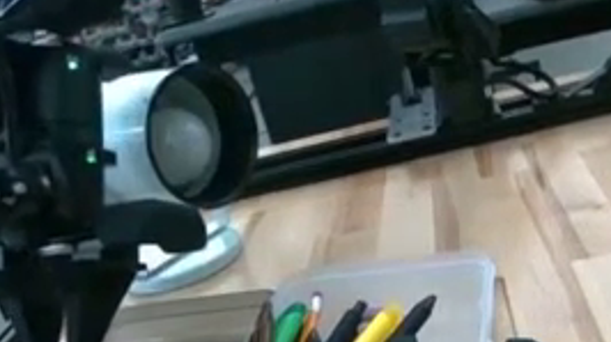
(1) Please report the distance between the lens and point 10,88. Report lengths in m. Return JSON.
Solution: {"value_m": 0.410}
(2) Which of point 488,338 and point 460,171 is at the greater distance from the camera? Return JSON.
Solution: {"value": "point 460,171"}
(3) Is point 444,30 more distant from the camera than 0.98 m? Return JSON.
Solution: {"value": false}
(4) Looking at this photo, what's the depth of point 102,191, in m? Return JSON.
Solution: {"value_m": 0.414}
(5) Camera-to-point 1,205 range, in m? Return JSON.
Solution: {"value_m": 0.391}
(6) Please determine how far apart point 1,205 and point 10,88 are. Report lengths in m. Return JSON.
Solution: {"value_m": 0.063}
